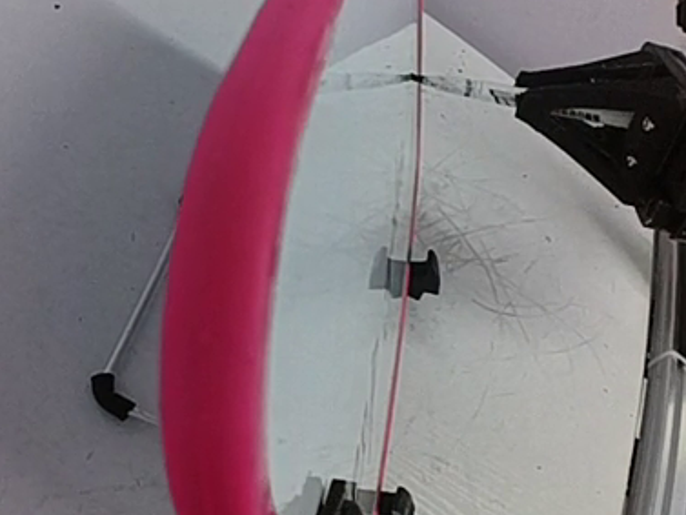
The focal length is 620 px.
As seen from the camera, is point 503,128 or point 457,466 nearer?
point 457,466

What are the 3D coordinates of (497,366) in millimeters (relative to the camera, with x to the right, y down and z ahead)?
(106, 75, 413)

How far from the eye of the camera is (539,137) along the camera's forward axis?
0.624 metres

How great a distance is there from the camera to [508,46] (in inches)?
27.27

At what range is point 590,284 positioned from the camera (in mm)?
518

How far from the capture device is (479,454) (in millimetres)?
367

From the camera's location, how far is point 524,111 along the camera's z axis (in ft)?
0.946

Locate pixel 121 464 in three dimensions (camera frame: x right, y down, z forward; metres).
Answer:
(-0.102, 0.099, 0.268)

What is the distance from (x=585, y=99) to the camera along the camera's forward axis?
0.907ft

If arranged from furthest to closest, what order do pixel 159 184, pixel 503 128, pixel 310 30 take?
pixel 503 128 > pixel 159 184 > pixel 310 30

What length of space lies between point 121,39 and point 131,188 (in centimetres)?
14.6

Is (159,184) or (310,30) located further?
(159,184)

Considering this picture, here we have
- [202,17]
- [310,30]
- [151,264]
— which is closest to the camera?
[310,30]

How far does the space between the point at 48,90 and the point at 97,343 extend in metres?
0.185

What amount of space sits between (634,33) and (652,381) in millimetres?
385

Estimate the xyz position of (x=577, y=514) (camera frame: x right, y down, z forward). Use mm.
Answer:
(158, 172, 372)

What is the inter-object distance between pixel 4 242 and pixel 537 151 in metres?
0.498

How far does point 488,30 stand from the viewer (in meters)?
0.689

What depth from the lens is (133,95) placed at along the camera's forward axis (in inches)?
15.76

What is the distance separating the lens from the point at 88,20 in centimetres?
42.2

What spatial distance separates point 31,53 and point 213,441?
0.419 meters

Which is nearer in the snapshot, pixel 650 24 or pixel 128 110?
pixel 128 110

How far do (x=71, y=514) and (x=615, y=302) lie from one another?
464mm
